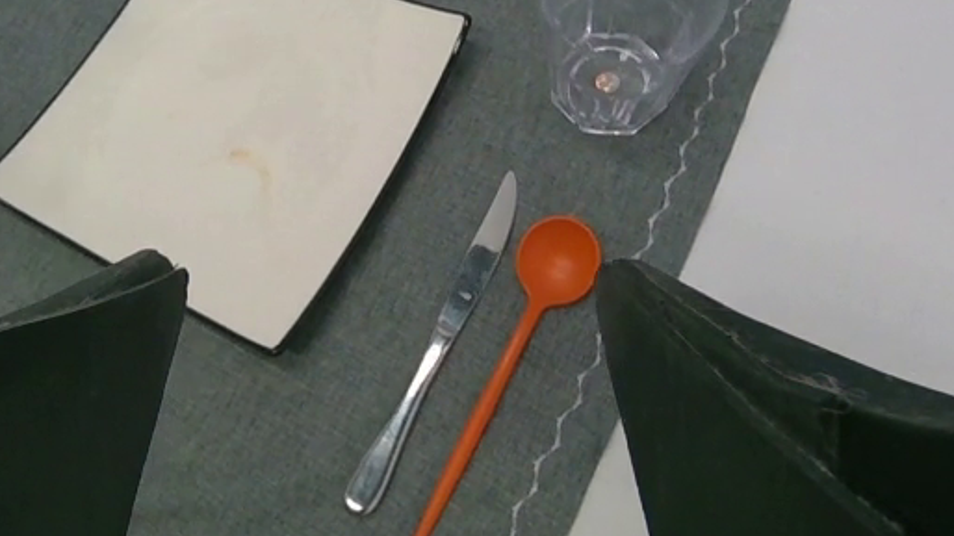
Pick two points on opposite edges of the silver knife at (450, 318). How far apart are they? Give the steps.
Real size ≈ 17.8 cm
Edges: (354, 512), (515, 190)
Size in pixels = √((515 − 354)² + (512 − 190)²) = 360 px
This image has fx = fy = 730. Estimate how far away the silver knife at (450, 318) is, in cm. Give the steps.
Distance from the camera = focal length × real size ÷ size in pixels = 730 × 17.8 ÷ 360 = 36.1 cm
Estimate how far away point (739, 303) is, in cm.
35.2
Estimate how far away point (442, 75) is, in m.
0.403
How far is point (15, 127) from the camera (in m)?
0.450
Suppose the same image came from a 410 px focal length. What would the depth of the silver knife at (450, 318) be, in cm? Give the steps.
Distance from the camera = focal length × real size ÷ size in pixels = 410 × 17.8 ÷ 360 = 20.3 cm
